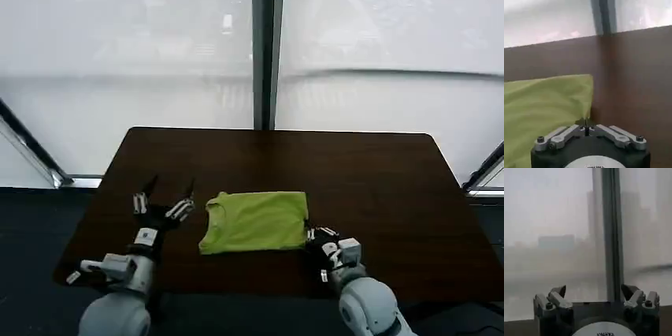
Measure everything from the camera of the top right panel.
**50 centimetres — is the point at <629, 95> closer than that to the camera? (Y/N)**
Y

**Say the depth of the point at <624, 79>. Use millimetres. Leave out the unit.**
303

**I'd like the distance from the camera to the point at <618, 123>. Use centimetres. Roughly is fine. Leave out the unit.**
22

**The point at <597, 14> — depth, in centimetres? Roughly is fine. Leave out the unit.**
67

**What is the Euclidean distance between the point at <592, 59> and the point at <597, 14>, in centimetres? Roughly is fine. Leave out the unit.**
36

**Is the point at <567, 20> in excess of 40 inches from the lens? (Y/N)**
N

